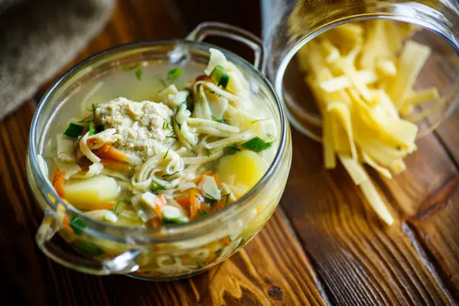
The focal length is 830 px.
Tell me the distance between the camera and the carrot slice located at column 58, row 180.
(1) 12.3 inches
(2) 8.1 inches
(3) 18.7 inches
(3) 18.7 inches
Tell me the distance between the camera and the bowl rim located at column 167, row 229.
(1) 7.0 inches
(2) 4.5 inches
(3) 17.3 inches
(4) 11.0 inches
(3) 17.3 inches
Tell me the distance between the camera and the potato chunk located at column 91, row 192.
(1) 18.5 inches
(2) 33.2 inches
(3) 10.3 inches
(1) 18.5 inches
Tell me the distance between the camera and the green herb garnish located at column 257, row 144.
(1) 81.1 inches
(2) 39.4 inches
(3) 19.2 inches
(3) 19.2 inches
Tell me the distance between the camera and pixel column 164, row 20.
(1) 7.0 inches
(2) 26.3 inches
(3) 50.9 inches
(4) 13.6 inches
(2) 26.3 inches
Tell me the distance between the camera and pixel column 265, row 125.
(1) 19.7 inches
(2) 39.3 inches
(1) 19.7 inches
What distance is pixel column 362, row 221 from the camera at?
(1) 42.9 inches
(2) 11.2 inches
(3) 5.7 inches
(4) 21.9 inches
(4) 21.9 inches
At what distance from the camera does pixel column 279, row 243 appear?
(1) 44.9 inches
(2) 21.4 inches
(2) 21.4 inches
